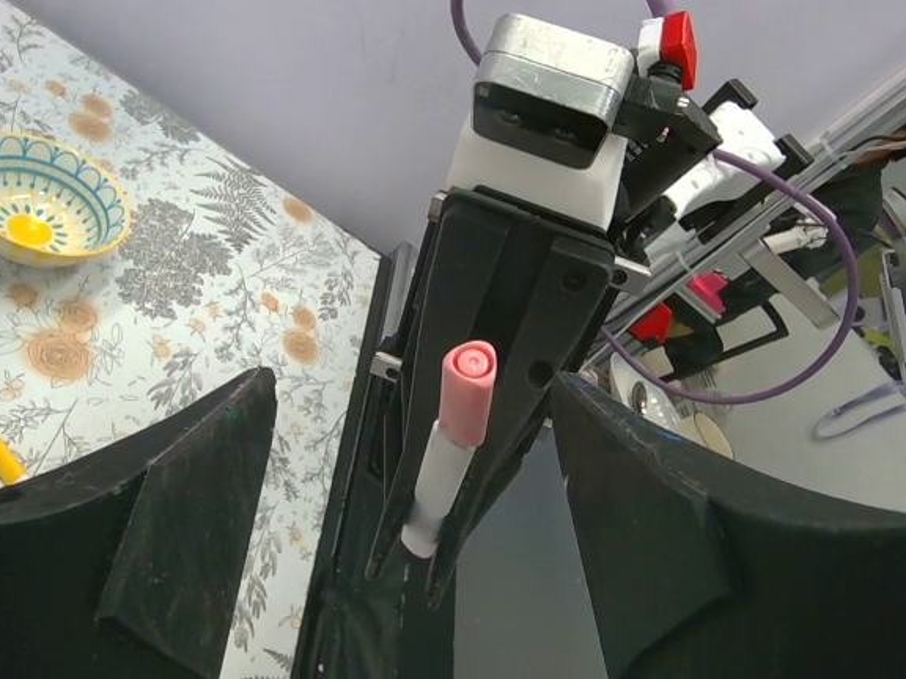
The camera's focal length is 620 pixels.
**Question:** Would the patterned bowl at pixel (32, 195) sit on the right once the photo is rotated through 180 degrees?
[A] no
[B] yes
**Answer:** B

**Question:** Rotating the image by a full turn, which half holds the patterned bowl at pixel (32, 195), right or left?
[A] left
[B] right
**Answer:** A

